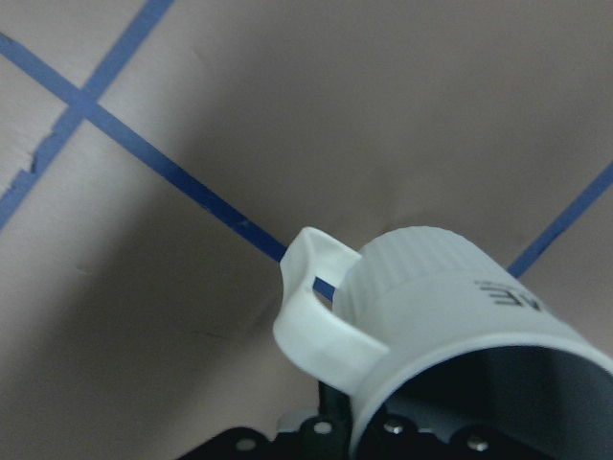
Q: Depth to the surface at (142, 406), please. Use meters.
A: 0.250 metres
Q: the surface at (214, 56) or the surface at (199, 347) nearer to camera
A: The surface at (214, 56)
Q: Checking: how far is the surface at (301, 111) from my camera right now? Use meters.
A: 0.215 metres
